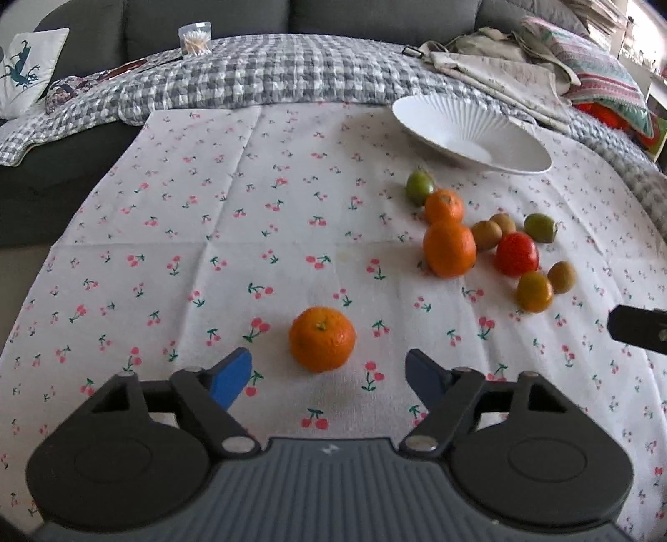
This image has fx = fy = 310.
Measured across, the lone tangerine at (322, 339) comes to 4 cm.
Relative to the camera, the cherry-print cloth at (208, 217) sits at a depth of 25 cm.
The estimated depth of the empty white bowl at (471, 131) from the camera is 37 cm.
